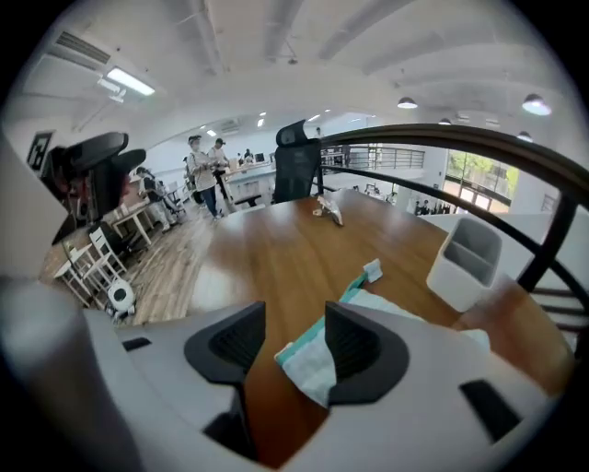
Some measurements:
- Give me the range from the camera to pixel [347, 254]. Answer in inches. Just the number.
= 10.3
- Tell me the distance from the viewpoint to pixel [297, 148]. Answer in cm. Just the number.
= 90.9
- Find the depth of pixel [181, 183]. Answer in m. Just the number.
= 3.387
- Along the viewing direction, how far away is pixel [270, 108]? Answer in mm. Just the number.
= 2771
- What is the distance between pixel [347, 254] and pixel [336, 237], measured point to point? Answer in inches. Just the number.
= 2.5
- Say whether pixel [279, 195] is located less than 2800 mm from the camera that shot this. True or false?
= true
